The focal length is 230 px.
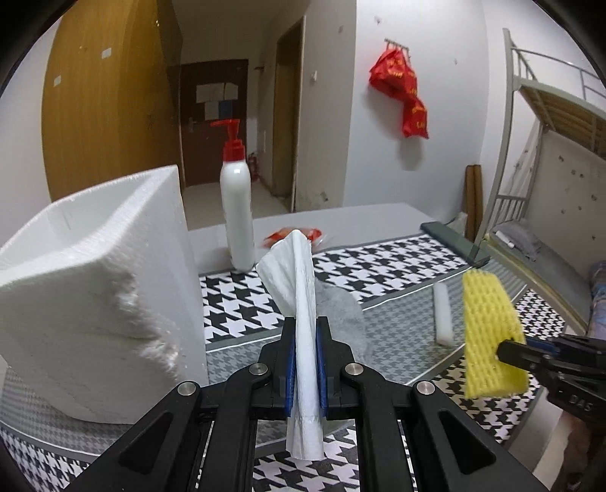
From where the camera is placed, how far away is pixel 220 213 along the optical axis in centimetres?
235.4

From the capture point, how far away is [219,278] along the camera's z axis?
303mm

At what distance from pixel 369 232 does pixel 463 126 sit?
188.7 cm

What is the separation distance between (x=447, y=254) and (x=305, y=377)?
1.320 ft

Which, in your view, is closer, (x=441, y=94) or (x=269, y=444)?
(x=269, y=444)

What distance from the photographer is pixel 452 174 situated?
162.1 cm

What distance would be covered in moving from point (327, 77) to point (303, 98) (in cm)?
43.2

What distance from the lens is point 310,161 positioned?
1.71 metres

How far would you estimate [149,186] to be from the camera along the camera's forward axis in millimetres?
123

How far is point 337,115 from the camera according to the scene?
1.22 m

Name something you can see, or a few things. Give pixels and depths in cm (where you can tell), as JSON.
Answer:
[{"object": "white foam block", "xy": [94, 302]}, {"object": "white foam stick", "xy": [442, 318], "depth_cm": 23.8}, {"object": "folded white tissue", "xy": [303, 302], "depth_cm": 10.9}]

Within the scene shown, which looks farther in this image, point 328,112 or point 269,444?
point 328,112

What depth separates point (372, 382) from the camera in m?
0.07

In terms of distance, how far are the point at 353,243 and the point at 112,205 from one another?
14.06 inches

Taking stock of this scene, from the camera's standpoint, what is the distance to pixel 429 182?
1.57m

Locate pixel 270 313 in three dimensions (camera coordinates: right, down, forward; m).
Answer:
(-0.038, 0.057, 0.256)

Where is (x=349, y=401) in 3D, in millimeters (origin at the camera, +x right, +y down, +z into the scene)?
(14, 45, 66)
